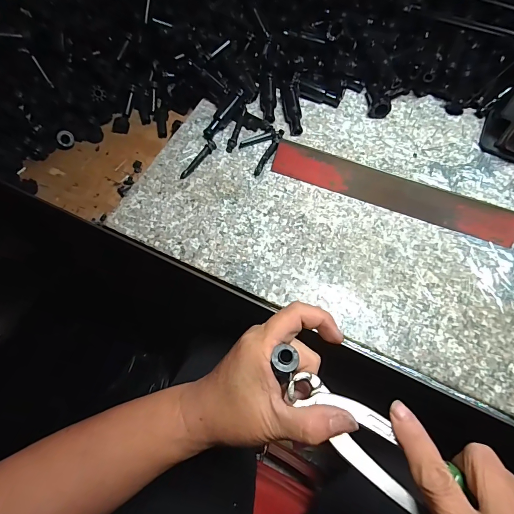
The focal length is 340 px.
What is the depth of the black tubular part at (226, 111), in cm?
40.3
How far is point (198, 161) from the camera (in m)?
0.379
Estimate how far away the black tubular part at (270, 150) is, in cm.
38.9
